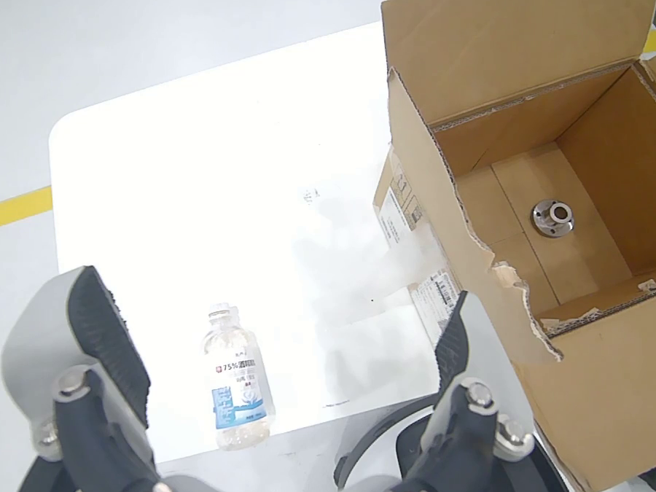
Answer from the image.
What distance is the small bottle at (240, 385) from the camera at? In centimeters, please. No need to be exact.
42 cm

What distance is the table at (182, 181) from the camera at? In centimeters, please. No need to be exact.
50 cm

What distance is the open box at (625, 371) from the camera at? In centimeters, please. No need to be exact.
25 cm

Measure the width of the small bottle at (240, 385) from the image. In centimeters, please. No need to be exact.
7 cm

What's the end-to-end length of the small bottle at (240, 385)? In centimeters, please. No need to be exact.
18 cm

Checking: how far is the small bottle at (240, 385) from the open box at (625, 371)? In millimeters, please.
363 mm

